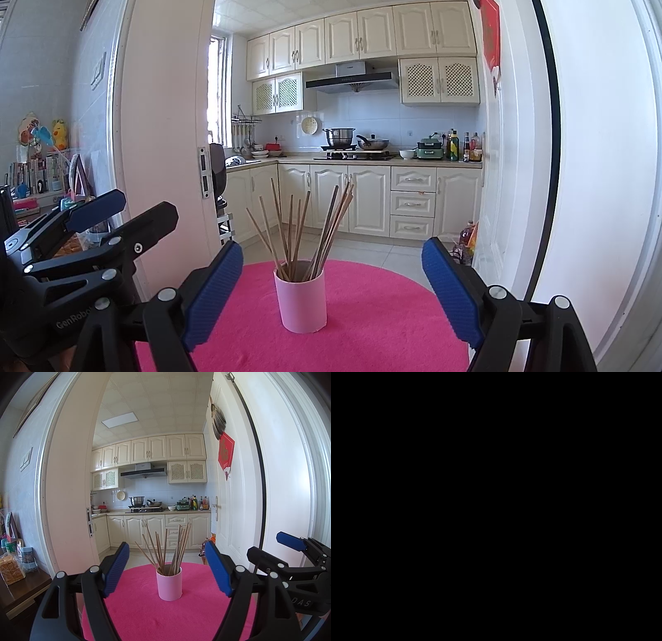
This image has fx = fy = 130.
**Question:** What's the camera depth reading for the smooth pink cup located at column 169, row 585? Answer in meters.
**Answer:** 0.34 m

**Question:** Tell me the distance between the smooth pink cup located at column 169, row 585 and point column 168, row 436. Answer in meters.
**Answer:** 2.61 m

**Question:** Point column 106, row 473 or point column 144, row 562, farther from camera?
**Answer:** point column 106, row 473

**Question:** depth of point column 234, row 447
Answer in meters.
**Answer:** 0.66 m

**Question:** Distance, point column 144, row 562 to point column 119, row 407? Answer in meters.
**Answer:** 2.47 m

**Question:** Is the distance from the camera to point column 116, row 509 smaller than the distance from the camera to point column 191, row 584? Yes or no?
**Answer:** no

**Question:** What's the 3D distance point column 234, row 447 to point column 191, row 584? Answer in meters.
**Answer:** 0.80 m

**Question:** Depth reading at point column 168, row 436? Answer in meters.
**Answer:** 2.29 m

